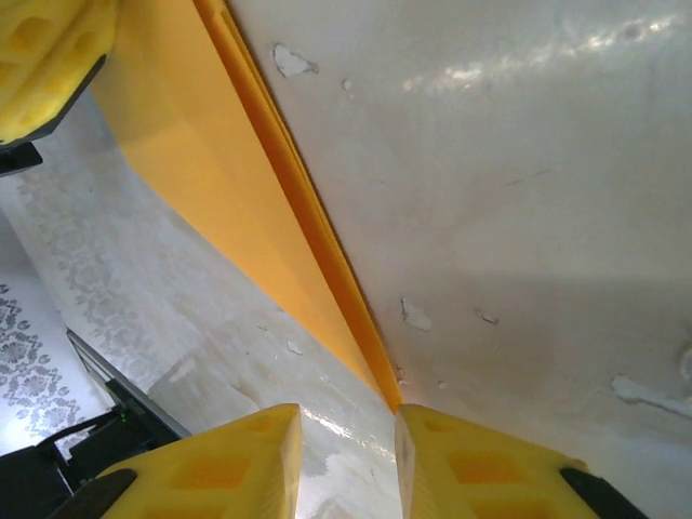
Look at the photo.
For the point at (402, 433) and the point at (228, 223), which is farther from the camera? Tell me briefly.
Answer:
The point at (228, 223), I'd say.
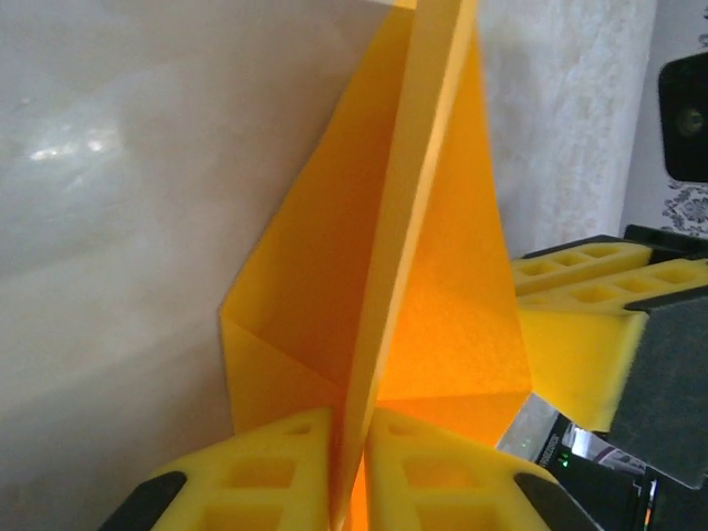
For the point at (559, 220) and the point at (684, 101), which is farther from the camera? Tell me briefly.
Answer:
The point at (559, 220), I'd say.
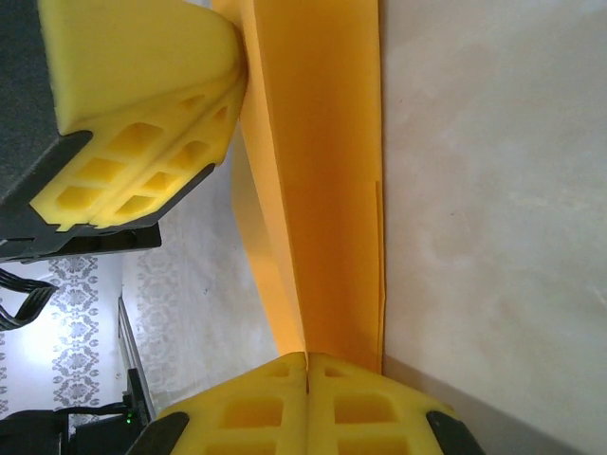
For the point at (321, 291) and the point at (230, 358), which is farther from the camera? Tell me briefly.
Answer:
The point at (230, 358), I'd say.
